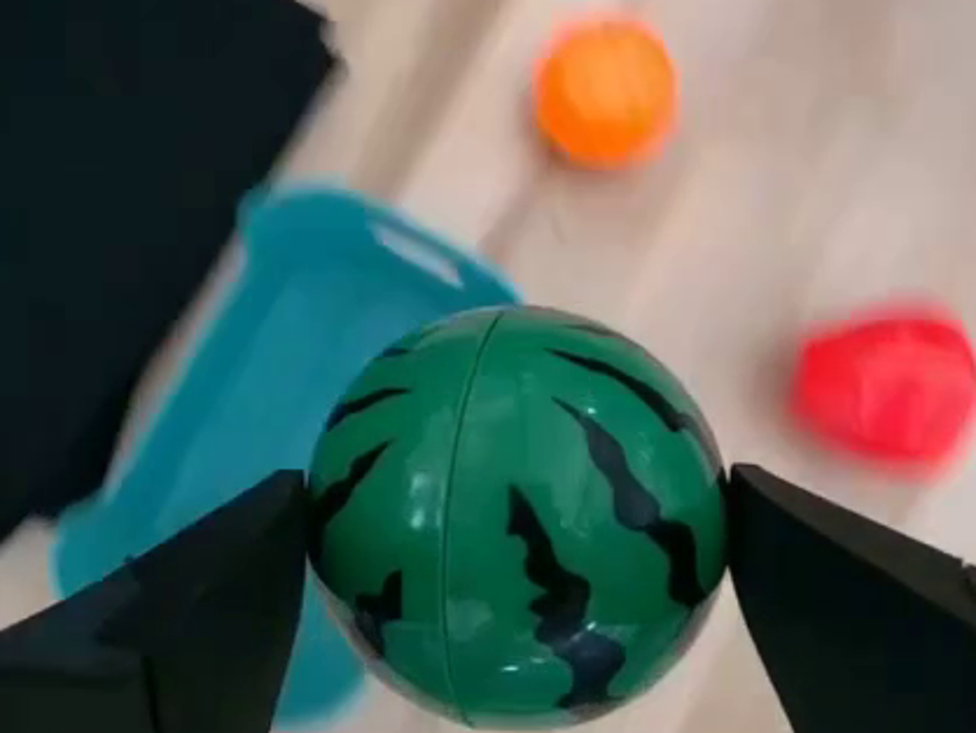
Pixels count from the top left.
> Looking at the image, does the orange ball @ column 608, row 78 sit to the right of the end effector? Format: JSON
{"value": true}
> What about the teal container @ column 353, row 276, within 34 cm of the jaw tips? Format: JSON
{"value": true}
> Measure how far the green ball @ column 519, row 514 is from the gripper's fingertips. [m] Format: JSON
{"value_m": 0.022}
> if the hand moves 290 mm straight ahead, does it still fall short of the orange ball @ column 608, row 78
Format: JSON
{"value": false}
